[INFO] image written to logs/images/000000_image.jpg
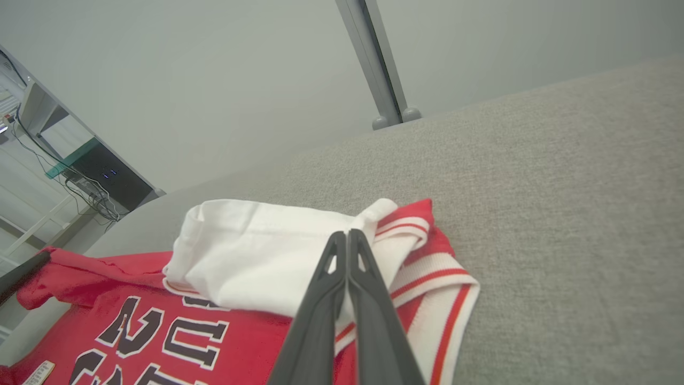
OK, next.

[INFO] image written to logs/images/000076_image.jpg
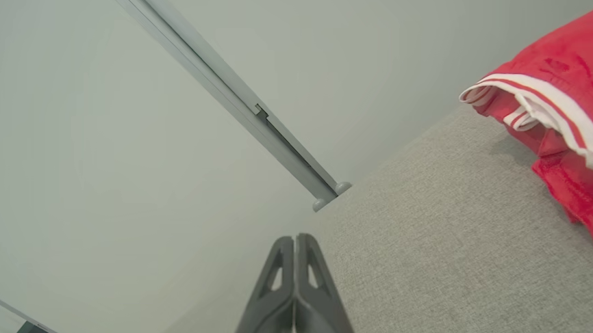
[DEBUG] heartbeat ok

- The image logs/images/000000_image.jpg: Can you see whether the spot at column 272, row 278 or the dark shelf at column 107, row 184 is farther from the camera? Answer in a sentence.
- Checking the spot at column 272, row 278 against the dark shelf at column 107, row 184, the farther from the camera turns out to be the dark shelf at column 107, row 184.
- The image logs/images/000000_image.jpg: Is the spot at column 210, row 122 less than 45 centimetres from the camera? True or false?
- False
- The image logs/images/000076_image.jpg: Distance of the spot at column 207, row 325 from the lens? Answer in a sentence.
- The depth of the spot at column 207, row 325 is 45.7 centimetres.
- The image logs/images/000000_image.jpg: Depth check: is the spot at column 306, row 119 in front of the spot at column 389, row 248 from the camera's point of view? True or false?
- False
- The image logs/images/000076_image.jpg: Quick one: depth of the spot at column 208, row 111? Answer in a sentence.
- From where the picture was taken, the spot at column 208, row 111 is about 76.6 centimetres away.
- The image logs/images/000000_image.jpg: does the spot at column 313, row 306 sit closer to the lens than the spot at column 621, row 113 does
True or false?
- True
